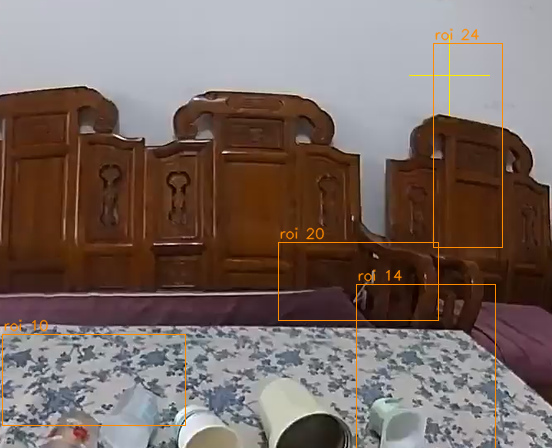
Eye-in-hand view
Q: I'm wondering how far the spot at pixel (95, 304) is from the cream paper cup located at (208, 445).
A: 1.02 meters
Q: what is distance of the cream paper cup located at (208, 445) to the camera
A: 0.50 meters
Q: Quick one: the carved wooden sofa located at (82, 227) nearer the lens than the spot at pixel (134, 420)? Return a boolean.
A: False
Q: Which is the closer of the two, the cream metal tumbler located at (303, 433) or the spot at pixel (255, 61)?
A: The cream metal tumbler located at (303, 433)
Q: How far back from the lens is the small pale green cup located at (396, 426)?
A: 0.59 meters
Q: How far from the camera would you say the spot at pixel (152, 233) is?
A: 1.60 meters
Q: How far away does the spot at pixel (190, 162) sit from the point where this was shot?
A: 1.64 meters
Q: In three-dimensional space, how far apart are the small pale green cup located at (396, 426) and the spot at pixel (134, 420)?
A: 0.33 meters
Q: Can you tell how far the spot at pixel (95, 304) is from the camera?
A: 1.41 meters
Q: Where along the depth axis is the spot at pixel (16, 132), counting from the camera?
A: 1.55 meters
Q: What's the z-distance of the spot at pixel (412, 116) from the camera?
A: 1.78 meters
